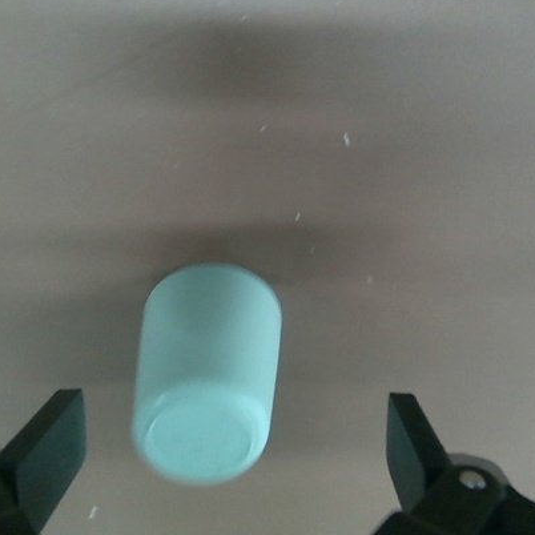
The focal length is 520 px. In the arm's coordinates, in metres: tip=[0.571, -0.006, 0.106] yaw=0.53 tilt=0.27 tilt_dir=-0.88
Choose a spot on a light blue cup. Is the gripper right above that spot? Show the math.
Light blue cup: pixel (212, 318)
Where the gripper would land: (242, 254)
Error right in the image: about -0.014 m
Error up in the image: about -0.014 m
Image right, in the arm's axes = (cos(yaw), sin(yaw)) = (cos(0.53), sin(0.53)) = (0.863, 0.506)
Image up, in the arm's axes = (-sin(yaw), cos(yaw)) = (-0.506, 0.863)
Move = error right * image right + error up * image up = -0.014 * (0.863, 0.506) + (-0.014) * (-0.506, 0.863) = (-0.005, -0.019) m
Goal = tip + move = (0.571, -0.006) + (-0.005, -0.019) = (0.566, -0.025) m
Distance to move = sqrt((-0.005)^2 + (-0.019)^2) = 0.01965 m
Lined up (within 0.02 m)? 0.01965 < 0.02, so yes
